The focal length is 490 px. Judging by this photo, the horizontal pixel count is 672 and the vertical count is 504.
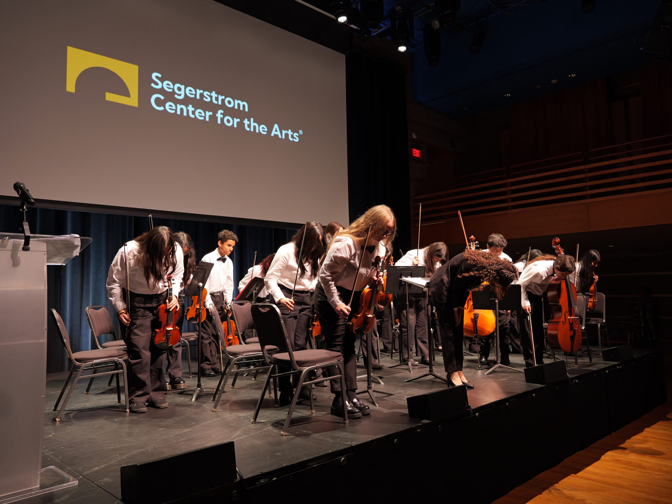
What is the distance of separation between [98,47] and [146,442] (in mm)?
4110

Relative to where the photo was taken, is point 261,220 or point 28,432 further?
point 261,220

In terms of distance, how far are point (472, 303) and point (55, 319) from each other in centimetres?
346

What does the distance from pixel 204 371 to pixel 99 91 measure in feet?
10.0

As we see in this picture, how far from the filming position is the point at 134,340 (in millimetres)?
3297

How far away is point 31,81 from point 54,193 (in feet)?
3.40

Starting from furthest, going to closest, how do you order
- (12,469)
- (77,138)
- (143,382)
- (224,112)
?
(224,112) → (77,138) → (143,382) → (12,469)

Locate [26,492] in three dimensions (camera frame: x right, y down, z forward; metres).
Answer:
(-1.19, 0.92, 1.88)

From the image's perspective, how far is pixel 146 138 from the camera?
17.3 feet

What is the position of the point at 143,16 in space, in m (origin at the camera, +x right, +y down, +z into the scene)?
(-2.09, -2.55, 5.30)

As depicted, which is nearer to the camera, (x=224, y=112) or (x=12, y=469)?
(x=12, y=469)

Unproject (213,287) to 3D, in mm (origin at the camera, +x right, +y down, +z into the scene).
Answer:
(-1323, 386, 5257)

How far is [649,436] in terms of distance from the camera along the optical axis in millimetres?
4111

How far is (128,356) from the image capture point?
3386 millimetres

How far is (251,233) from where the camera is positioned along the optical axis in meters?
8.06

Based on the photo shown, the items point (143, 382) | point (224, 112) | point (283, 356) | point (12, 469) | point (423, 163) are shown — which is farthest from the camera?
point (423, 163)

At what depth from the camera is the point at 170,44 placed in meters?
5.50

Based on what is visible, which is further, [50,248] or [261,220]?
[261,220]

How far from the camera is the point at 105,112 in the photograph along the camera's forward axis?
497 centimetres

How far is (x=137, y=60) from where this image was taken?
5218mm

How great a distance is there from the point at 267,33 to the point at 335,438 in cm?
566

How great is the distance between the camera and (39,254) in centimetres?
200

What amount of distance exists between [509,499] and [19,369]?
272cm
